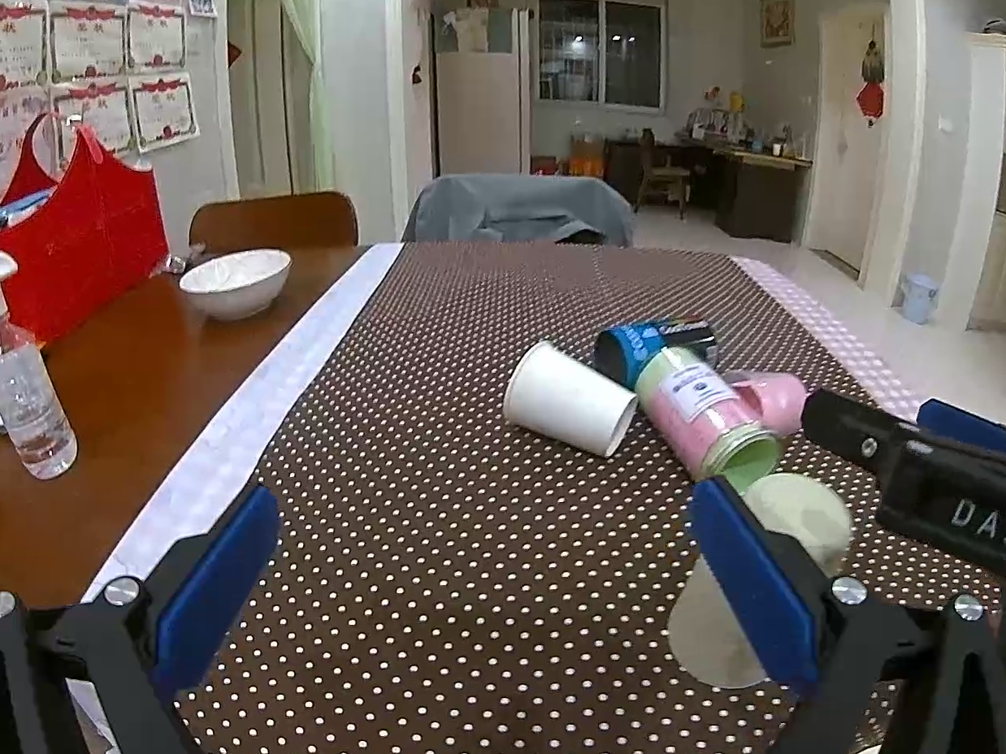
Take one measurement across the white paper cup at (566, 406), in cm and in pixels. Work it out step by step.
Real size ≈ 6.0 cm
Edge pixels: (552, 437), (587, 366)
Size in pixels = √((587 − 552)² + (437 − 366)²) = 79 px
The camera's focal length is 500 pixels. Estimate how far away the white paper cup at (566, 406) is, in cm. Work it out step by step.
Depth = focal length × real size ÷ size in pixels = 500 × 6.0 ÷ 79 = 38.0 cm
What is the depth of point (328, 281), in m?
0.75
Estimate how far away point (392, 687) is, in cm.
21.0
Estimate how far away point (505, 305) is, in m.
0.65
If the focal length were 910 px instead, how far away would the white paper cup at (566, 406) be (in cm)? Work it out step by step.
Depth = focal length × real size ÷ size in pixels = 910 × 6.0 ÷ 79 = 69.1 cm
